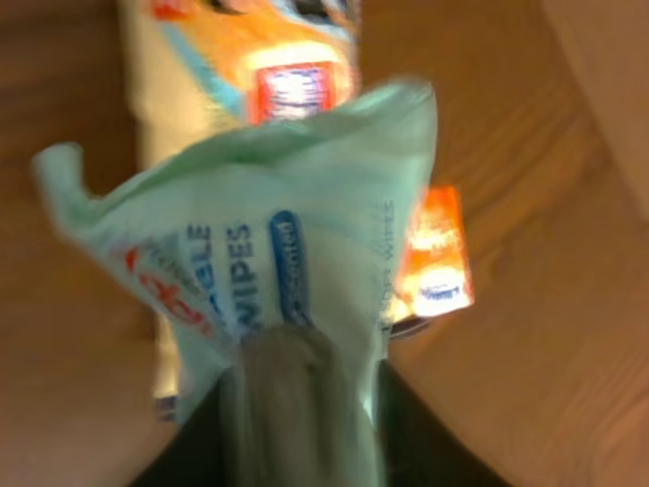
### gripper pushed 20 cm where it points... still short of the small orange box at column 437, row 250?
nope

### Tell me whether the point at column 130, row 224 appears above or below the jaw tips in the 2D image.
above

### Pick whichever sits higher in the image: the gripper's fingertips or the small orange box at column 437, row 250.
the small orange box at column 437, row 250

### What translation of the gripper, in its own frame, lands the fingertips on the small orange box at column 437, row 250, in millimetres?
81 mm to the right, 41 mm down and 161 mm forward

